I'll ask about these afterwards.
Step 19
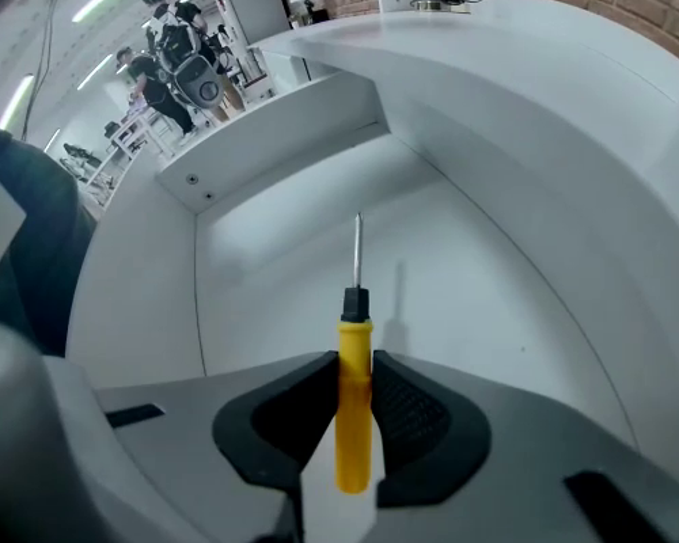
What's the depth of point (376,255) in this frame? Its depth is about 0.163 m.
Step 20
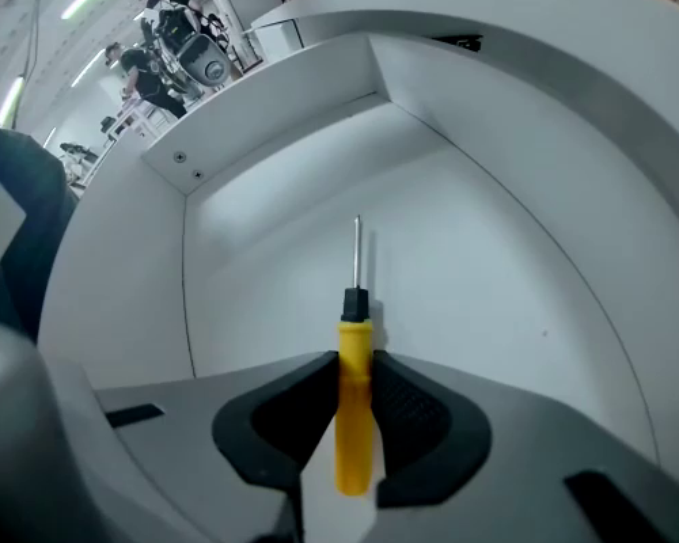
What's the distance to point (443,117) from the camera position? Point (443,117) sits about 0.134 m away.
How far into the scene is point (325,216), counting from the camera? Roughly 0.160 m.
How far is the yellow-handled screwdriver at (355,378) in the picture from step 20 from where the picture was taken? Close to 0.103 m.
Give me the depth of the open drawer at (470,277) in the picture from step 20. It's about 0.109 m away.
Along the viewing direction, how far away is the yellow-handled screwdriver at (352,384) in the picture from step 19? 0.106 m.
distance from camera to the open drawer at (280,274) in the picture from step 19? Roughly 0.185 m.
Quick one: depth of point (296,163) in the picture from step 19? Depth: 0.251 m.
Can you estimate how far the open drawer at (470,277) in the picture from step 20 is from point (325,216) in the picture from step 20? About 0.115 m.
